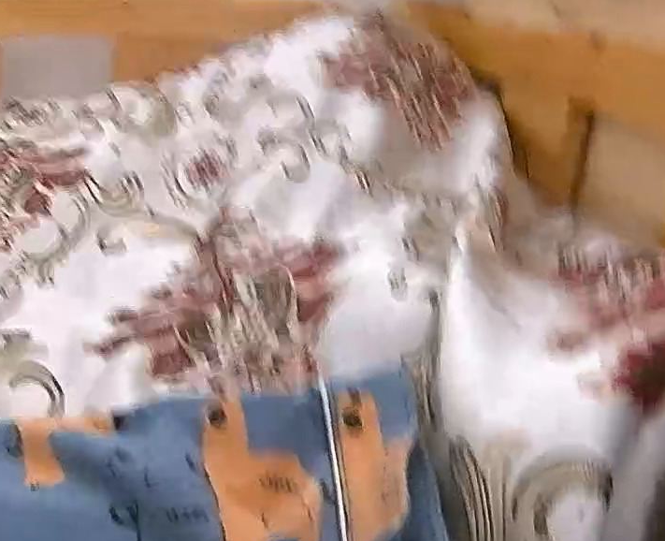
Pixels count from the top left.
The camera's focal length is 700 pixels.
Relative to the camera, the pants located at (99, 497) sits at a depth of 226mm.
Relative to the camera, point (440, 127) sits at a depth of 576mm.
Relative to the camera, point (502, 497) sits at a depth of 167mm.
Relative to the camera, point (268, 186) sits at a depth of 469mm.
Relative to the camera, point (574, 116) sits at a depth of 522mm.
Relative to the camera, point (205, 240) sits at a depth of 463mm.
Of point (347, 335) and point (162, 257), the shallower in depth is point (347, 335).
